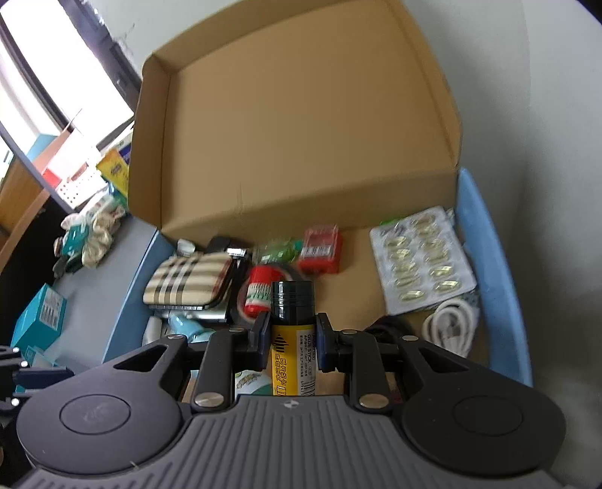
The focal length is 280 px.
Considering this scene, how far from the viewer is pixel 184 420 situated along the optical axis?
0.051m

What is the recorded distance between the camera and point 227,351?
3.09 inches

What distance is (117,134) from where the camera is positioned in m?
1.345

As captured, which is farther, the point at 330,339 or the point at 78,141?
the point at 78,141

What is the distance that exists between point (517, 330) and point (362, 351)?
0.337 feet

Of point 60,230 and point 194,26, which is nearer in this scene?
point 194,26

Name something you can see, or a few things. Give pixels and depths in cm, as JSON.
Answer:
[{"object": "yellow glue stick", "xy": [292, 339], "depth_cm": 12.0}]

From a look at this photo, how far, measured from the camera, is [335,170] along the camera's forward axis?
23.2 cm

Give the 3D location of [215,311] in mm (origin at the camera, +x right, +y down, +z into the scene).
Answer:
(-72, 53, 249)

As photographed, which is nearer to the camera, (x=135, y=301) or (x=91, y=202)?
(x=135, y=301)

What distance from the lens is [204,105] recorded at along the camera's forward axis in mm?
298

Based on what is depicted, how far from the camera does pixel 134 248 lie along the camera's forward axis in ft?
1.211

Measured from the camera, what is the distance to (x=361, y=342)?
0.086 m

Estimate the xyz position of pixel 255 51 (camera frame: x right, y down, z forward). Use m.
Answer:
(-0.047, -0.243, 0.273)

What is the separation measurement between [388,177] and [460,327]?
12.8cm

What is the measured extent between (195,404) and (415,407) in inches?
1.98

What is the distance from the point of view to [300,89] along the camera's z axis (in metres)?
0.248
